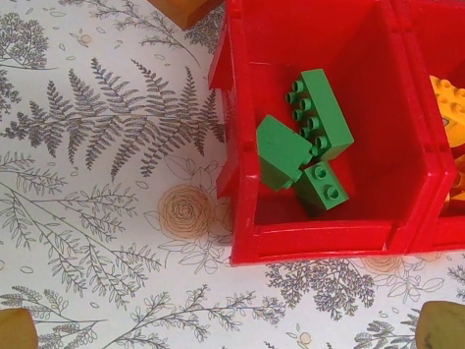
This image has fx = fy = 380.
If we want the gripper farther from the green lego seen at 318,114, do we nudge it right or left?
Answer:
left
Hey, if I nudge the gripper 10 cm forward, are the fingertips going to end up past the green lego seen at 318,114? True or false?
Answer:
False
